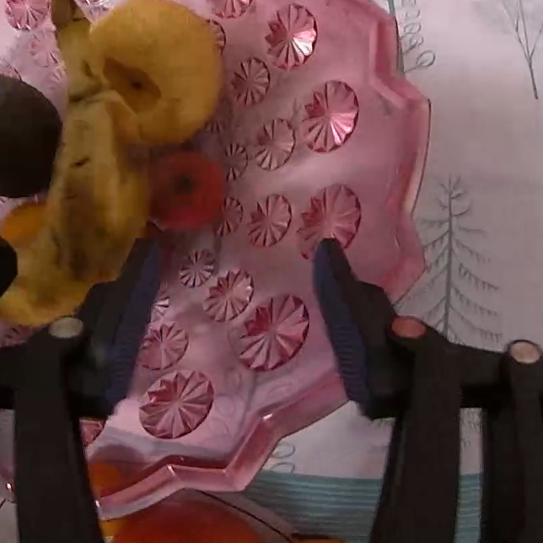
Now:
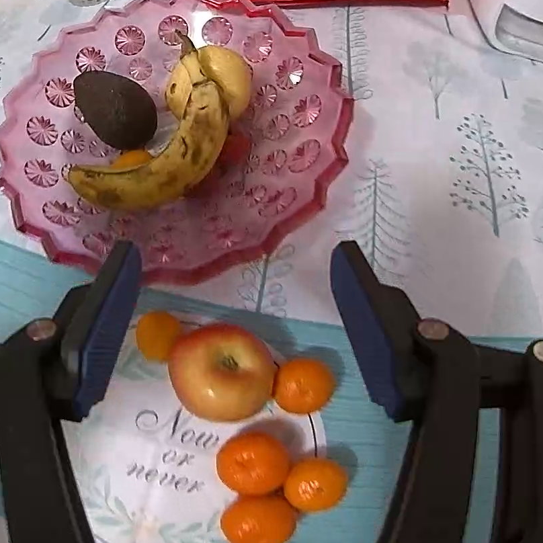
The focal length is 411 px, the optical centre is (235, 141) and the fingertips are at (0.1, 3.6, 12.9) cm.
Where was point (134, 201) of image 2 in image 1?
[12, 317]
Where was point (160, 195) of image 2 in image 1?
[37, 316]
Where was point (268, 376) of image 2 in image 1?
out of view
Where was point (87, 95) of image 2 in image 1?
out of view
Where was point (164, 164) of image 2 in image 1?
[34, 272]
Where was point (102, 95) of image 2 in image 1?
out of view
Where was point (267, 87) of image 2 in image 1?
[253, 63]
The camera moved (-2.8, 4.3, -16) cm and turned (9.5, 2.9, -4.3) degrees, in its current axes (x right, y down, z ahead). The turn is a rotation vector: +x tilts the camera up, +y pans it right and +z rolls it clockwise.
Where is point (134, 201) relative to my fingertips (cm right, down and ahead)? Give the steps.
Match in image 1: (12, 317)
Lens distortion: too large to triangulate
Depth ≈ 27.7 cm
Right of the camera ≈ -7.0 cm
Down from the camera ≈ 4.1 cm
From the fingertips = (right, down, depth) − fingertips = (-7.0, 4.1, 27.7) − (0.1, 3.6, 12.9) = (-7.1, 0.5, 14.8) cm
Between the fingers? no
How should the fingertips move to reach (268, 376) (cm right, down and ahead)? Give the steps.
Match in image 1: out of view, so can't triangulate
Depth ≈ 21.3 cm
Right of the camera ≈ 1.9 cm
Down from the camera ≈ 13.8 cm
From the fingertips = (right, down, depth) − fingertips = (1.9, 13.8, 21.3) − (0.1, 3.6, 12.9) = (1.8, 10.2, 8.4) cm
Between the fingers? no
